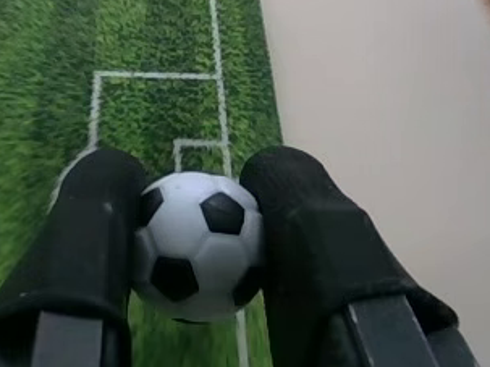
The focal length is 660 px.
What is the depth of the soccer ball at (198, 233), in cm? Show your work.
True size ≈ 2.0 cm
Edges: (196, 322), (201, 174)
Apparent size = √((201 - 196)² + (322 - 174)²) = 148 px
Depth = focal length × true size / apparent size = 660 × 2.0 / 148 = 8.9 cm
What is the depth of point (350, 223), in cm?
7.7
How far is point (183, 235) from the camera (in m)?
0.085
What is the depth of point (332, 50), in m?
0.171
